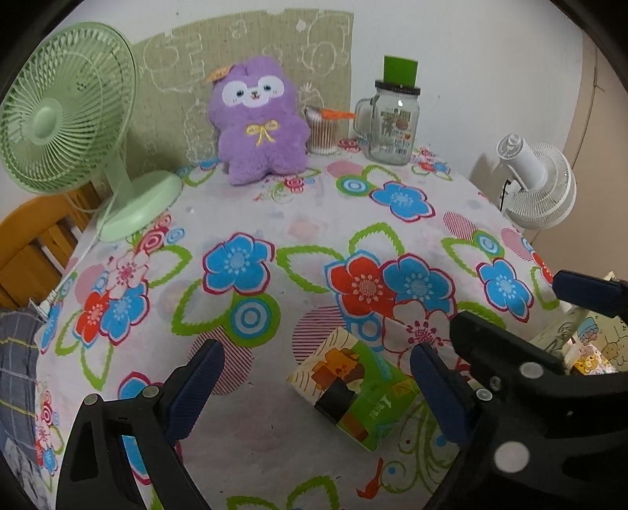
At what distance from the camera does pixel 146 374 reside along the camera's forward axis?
0.15m

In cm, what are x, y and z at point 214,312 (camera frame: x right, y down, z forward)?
(-8.8, 3.3, 19.3)

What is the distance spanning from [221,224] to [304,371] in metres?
0.20

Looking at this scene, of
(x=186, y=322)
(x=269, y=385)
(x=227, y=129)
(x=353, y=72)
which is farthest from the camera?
(x=353, y=72)

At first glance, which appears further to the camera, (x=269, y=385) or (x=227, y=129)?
(x=227, y=129)

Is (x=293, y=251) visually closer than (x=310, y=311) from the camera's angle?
No

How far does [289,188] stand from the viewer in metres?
0.31

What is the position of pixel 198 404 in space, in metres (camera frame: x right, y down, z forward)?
(-0.048, 0.053, 0.080)

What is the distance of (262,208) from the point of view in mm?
282

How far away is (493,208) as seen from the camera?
298 millimetres

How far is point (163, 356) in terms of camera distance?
16.5 cm

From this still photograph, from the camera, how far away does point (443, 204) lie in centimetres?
29.2

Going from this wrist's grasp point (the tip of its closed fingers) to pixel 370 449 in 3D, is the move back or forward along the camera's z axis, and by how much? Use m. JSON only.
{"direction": "back", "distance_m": 0.021}

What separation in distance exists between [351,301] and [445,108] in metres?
0.55

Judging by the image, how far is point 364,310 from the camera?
19.2cm

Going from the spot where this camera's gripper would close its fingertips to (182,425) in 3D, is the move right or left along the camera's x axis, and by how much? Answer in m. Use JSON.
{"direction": "left", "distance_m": 0.049}

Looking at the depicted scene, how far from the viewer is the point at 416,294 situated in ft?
0.67

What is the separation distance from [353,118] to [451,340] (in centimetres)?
34.7

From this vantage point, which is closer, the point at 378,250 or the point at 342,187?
the point at 378,250

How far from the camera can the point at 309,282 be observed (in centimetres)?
21.2

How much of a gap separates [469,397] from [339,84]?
0.49 m

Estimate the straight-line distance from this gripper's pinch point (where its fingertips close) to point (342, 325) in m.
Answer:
0.06

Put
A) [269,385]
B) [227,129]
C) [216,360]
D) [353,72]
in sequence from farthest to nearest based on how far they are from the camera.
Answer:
[353,72], [227,129], [269,385], [216,360]

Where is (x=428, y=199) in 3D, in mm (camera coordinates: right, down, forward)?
(156, -105, 300)

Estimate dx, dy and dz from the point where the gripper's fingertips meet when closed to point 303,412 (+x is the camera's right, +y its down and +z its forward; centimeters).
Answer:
(-0.9, 5.9, 1.4)

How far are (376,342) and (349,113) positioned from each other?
0.33 meters

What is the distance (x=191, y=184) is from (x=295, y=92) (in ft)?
0.73
